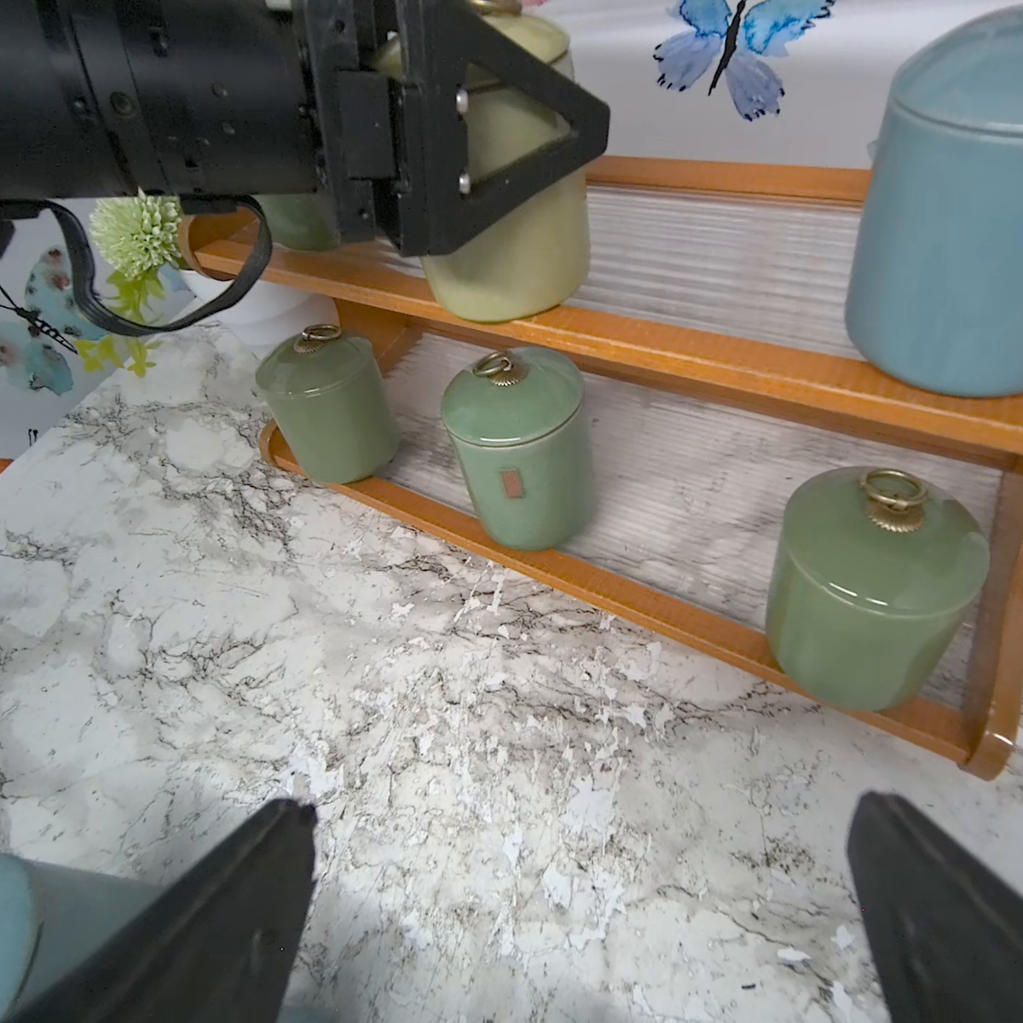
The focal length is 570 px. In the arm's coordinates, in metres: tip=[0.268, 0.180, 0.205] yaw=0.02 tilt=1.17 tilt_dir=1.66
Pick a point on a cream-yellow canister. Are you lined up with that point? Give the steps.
Cream-yellow canister: pixel (517, 257)
Spot straight below the gripper: (660, 956)
Gap right in the image ≈ -0.029 m
Gap up in the image ≈ 0.206 m
Image right, in the arm's axes = (cos(yaw), sin(yaw)) = (cos(0.02), sin(0.02)) = (1.000, 0.020)
Image up, in the arm's axes = (-sin(yaw), cos(yaw)) = (-0.020, 1.000)
Move = gap right * image right + gap up * image up = -0.029 * (1.000, 0.020) + 0.206 * (-0.020, 1.000) = (-0.033, 0.205) m
New position = tip + move = (0.268, 0.180) + (-0.033, 0.205) = (0.235, 0.385) m
Length of the move = sqrt((-0.033)^2 + 0.205^2) = 0.208 m
Lined up (within 0.02 m)? 0.208 >= 0.02, so no
